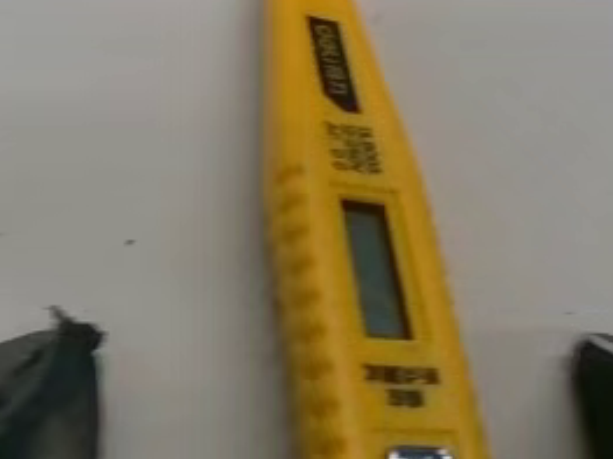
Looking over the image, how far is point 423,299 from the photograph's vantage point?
3.68 inches

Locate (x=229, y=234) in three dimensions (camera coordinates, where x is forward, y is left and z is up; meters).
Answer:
(0.108, 0.009, -0.001)

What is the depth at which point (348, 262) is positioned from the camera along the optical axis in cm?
9.4

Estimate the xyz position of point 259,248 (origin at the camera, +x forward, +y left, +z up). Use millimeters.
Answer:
(107, 5, -2)

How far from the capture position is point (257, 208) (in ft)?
0.362

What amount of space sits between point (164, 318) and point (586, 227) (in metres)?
0.050

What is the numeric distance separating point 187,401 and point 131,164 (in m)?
0.034

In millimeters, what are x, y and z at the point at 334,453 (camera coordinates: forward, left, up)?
(81, -2, -20)

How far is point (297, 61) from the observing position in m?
0.111

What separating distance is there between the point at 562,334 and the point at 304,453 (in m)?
0.033

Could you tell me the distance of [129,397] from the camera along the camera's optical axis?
96mm

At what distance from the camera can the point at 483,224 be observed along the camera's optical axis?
109 mm

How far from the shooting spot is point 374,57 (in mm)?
114

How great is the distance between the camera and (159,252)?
0.352ft

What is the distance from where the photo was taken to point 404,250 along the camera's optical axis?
0.097m
